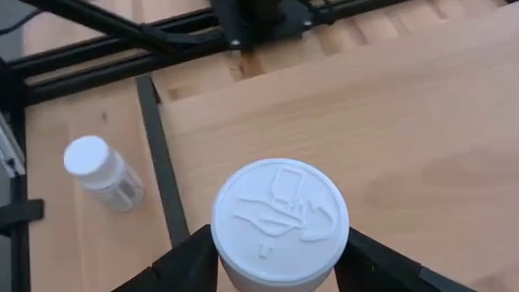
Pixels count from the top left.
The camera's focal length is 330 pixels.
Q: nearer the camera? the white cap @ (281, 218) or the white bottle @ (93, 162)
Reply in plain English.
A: It's the white cap.
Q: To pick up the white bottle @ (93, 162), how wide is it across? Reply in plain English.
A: Approximately 1.8 inches.
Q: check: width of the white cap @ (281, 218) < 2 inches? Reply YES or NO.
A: YES
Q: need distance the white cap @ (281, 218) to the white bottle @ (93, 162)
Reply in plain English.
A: About 10.5 inches, straight-line.
